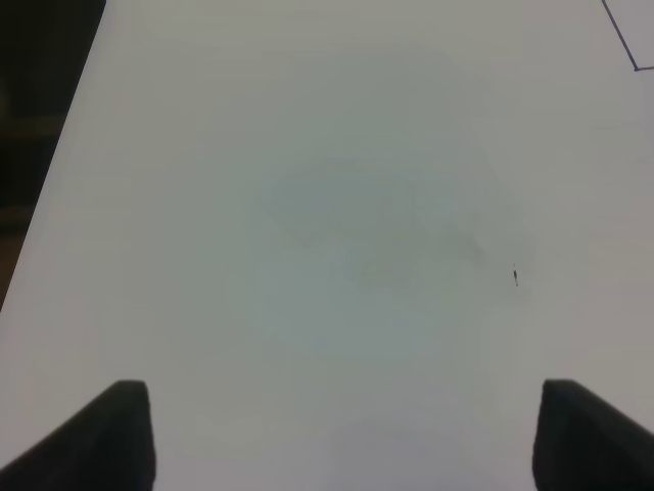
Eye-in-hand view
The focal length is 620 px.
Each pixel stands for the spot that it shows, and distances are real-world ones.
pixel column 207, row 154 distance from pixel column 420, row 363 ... 230 millimeters.
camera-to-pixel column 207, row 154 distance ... 476 millimeters.
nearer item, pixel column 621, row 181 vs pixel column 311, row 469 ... Pixel column 311, row 469.
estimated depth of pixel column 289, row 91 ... 505 millimeters.
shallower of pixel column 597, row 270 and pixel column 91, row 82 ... Pixel column 597, row 270.
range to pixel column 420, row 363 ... 369 millimeters.
